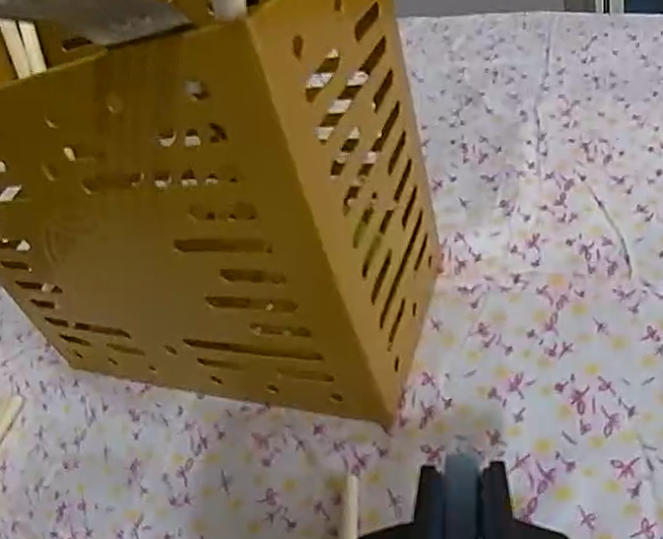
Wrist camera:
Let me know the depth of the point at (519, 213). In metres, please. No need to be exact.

Close to 0.23 meters.

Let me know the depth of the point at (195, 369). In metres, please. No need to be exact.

Close to 0.20 meters.

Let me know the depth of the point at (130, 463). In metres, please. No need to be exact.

Close to 0.20 meters.

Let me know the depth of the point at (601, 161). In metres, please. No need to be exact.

Close to 0.24 meters.

